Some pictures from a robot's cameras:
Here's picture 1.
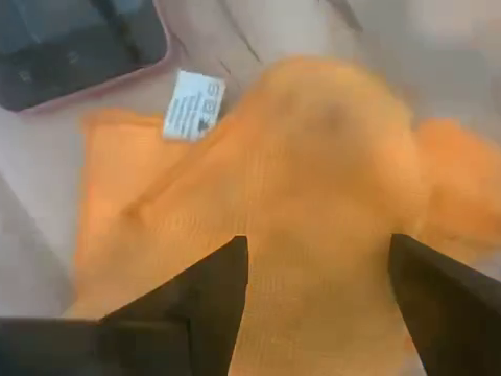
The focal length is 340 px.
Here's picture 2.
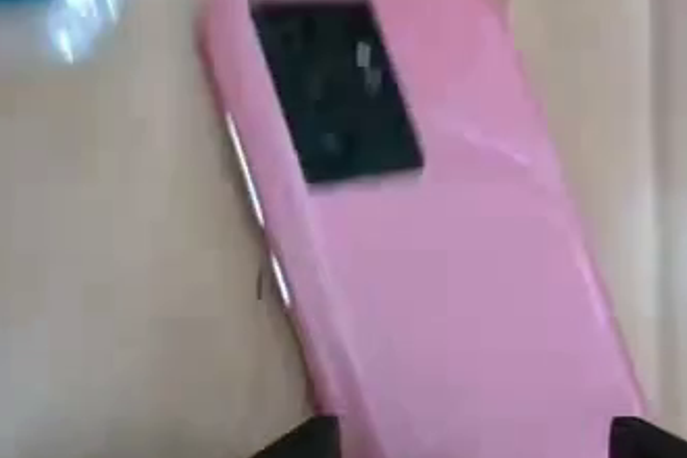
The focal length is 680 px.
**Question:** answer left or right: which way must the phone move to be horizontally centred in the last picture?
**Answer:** left

